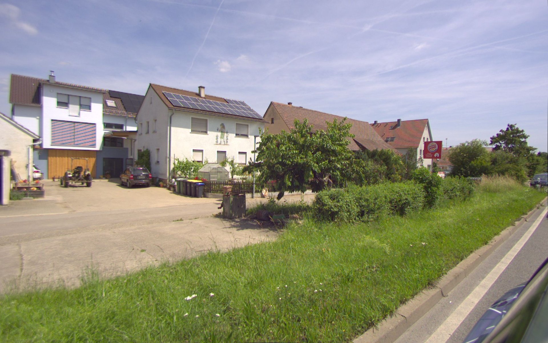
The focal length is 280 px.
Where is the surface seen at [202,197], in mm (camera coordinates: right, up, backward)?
(-4534, -1887, -18962)

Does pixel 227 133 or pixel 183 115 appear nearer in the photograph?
pixel 183 115

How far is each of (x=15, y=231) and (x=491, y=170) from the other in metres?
36.9

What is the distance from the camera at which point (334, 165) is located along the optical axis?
415 inches

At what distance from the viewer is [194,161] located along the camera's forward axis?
81.3 feet

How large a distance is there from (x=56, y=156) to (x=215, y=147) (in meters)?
16.6

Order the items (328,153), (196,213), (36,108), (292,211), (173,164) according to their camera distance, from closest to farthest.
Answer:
(328,153), (292,211), (196,213), (173,164), (36,108)

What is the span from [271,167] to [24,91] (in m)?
32.0

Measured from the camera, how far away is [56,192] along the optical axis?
19106 mm

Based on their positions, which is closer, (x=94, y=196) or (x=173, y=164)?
(x=94, y=196)

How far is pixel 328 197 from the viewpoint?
27.6 feet

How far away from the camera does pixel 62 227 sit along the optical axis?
9.59 m

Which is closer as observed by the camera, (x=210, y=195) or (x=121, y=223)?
(x=121, y=223)

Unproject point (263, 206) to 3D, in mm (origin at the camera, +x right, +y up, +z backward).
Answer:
(-288, -1620, -12387)

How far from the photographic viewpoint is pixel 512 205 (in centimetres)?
1037

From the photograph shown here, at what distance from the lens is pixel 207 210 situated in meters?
13.9

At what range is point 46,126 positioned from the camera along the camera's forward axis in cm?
2788

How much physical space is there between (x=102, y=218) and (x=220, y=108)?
18.5 meters

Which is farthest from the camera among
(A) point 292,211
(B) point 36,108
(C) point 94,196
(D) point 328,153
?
(B) point 36,108

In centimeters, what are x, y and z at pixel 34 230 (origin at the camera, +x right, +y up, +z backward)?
(-760, -194, -913)

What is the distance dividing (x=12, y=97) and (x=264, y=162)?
99.6 ft

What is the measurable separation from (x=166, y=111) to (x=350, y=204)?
66.8 ft

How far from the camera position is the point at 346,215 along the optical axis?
8.05m
